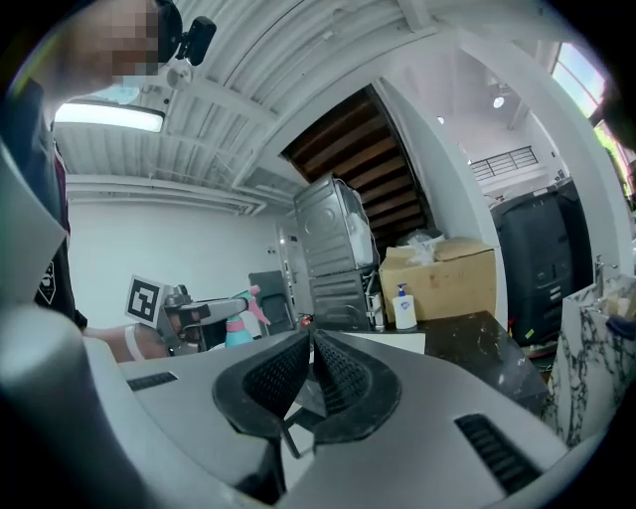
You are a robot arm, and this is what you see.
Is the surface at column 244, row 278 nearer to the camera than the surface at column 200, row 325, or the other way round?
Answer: surface at column 200, row 325
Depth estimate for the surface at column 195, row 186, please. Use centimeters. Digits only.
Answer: 164
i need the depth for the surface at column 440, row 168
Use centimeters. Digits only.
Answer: 84
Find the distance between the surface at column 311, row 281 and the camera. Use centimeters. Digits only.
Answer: 133
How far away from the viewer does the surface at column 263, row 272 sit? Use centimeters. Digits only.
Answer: 236
